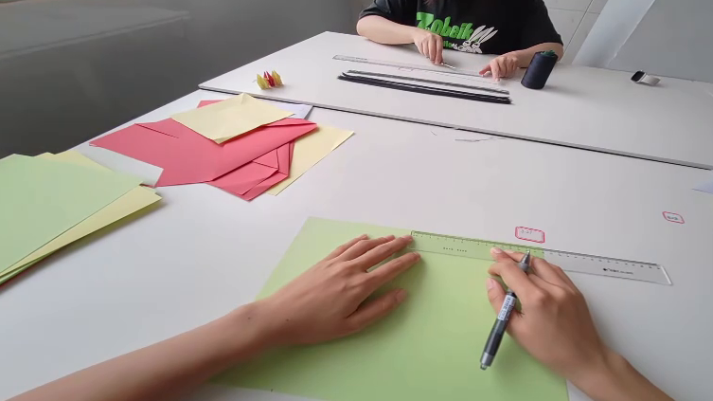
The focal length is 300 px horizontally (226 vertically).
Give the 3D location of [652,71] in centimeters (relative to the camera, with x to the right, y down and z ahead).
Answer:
(87.1, -50.7, 67.2)

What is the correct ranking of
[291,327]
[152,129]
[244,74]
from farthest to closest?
[244,74] > [152,129] > [291,327]

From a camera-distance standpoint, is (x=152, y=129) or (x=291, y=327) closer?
(x=291, y=327)

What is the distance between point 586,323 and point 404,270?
178 millimetres

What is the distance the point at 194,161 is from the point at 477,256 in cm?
44.0

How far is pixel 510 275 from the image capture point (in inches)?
10.52

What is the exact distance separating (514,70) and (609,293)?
714mm

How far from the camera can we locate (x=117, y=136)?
0.569m

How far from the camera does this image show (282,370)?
0.290m

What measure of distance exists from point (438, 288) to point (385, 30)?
950 mm

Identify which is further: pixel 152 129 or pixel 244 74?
pixel 244 74

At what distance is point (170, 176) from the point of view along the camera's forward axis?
19.14 inches

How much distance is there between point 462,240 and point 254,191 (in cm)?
29.0

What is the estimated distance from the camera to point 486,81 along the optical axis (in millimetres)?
648

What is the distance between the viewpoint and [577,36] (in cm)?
124.4

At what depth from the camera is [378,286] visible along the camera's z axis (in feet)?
0.978

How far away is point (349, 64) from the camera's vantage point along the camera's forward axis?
0.747 m

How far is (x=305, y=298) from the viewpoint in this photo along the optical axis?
0.286 meters

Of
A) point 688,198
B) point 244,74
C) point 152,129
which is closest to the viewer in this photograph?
point 688,198

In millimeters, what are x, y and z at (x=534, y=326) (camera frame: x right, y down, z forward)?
(153, 144, 241)

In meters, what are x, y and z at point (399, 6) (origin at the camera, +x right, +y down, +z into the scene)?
(0.122, -0.747, 0.804)

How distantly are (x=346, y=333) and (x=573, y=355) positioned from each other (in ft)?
0.627

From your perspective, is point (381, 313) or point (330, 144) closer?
point (381, 313)
